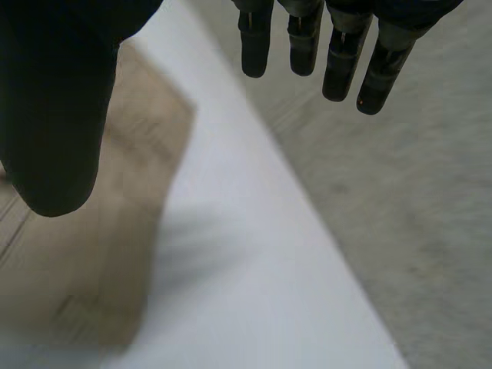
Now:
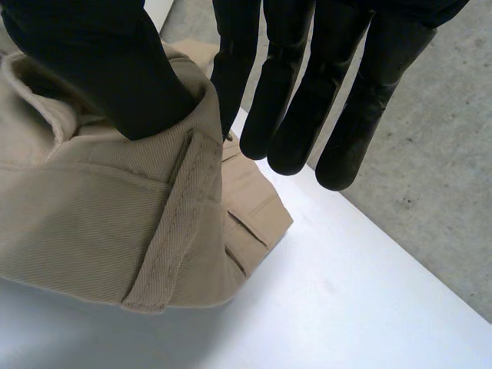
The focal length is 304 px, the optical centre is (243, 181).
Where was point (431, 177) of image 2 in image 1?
[365, 171]
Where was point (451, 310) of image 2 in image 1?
[341, 286]
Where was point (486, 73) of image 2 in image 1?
[436, 87]
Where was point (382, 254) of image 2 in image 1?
[299, 225]
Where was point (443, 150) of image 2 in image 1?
[382, 148]
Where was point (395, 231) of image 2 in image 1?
[323, 211]
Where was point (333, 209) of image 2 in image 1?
[270, 175]
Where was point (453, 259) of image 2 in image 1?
[362, 246]
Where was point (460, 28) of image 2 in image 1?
[428, 39]
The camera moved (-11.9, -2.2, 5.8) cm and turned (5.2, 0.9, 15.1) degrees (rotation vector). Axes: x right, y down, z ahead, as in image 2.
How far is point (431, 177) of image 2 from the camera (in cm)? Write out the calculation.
Match in image 1: (365, 171)
Lens distortion: small
Corrected for the turn = (365, 171) rotated by (-5.2, -0.9, -15.1) degrees = (356, 168)
Disparity in x = 356 − 431 = -75 px
Pixels from centre = 356 − 243 = 113 px
Depth = (focal length × move right − pixels from centre × move ahead) / disparity = (304 × (-11.9) − 113 × 5.8) / (-75) = (-3617.6 − 655.4) / (-75) = -4273 / (-75) = 57.0 cm
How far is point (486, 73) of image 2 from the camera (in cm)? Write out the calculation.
Match in image 1: (436, 87)
Lens distortion: small
Corrected for the turn = (436, 87) rotated by (-5.2, -0.9, -15.1) degrees = (397, 73)
Disparity in x = 397 − 486 = -89 px
Pixels from centre = 397 − 243 = 154 px
Depth = (focal length × move right − pixels from centre × move ahead) / disparity = (304 × (-11.9) − 154 × 5.8) / (-89) = (-3617.6 − 893.2) / (-89) = -4510.8 / (-89) = 50.7 cm
